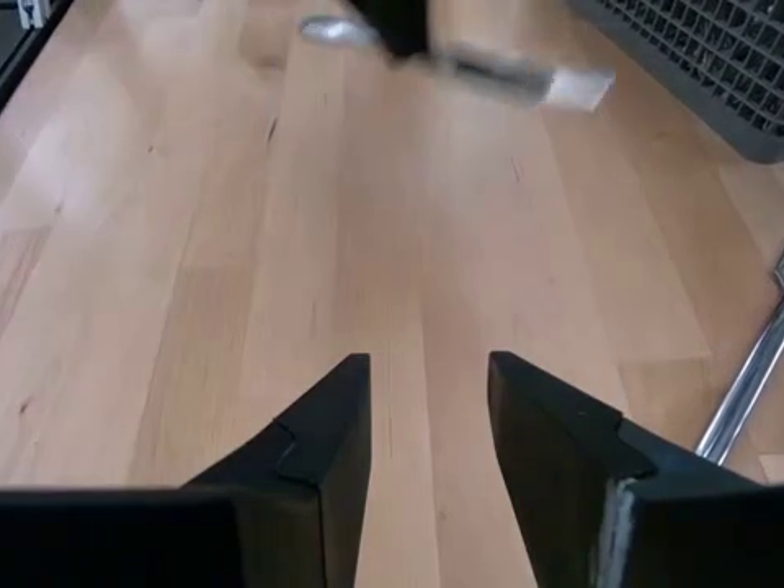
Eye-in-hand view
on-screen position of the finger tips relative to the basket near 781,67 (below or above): Below.
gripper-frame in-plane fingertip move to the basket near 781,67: Right 8.3 inches / up 2.8 inches.
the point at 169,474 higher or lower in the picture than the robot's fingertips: Lower.
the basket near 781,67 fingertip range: 12.3 inches.
